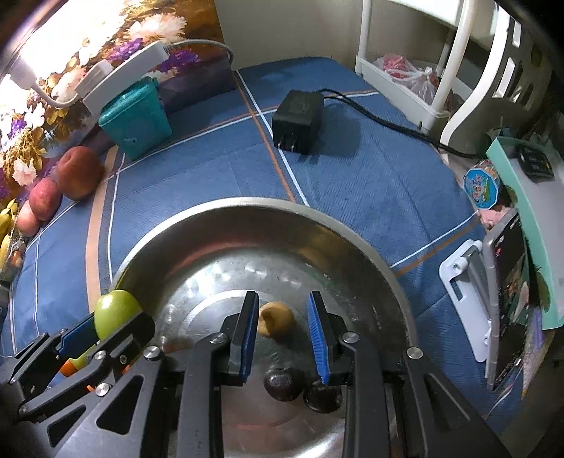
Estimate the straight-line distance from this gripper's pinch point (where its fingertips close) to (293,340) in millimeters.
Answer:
38

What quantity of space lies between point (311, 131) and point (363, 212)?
0.281 ft

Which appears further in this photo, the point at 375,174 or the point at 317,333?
the point at 375,174

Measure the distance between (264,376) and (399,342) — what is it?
97mm

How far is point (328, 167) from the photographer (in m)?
0.194

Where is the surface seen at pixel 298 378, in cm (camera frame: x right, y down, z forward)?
(1.1, 8.8, 11.9)

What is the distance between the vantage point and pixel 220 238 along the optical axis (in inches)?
6.34

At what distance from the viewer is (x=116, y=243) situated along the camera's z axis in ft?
0.582

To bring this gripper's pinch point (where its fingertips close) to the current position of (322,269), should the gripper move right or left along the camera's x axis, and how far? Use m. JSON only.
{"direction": "right", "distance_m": 0.029}

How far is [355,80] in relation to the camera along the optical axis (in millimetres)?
260

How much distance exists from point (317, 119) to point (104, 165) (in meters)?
0.308

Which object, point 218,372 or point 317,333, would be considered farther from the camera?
point 317,333

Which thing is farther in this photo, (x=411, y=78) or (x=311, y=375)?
(x=411, y=78)

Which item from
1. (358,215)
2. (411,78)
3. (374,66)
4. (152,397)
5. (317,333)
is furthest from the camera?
(374,66)

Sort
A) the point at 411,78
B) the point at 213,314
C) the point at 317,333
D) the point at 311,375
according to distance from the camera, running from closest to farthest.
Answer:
the point at 317,333, the point at 311,375, the point at 213,314, the point at 411,78

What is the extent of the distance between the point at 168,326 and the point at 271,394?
98mm

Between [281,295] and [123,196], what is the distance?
0.687 feet

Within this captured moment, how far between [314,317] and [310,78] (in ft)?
1.108

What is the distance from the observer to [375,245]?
16.4cm

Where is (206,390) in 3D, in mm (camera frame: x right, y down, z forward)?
(-22, 44, 50)

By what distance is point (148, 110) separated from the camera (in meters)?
0.181

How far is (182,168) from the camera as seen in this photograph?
206 mm

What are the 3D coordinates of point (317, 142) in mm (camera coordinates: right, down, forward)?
(38, -104, 206)

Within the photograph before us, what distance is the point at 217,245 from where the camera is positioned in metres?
0.163

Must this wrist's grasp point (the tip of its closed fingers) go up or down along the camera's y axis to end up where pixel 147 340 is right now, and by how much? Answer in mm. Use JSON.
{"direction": "down", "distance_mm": 21}

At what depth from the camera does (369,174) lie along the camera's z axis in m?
0.189

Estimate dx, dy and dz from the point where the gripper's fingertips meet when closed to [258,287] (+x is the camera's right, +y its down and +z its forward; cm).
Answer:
(-1.8, -0.3, 3.0)
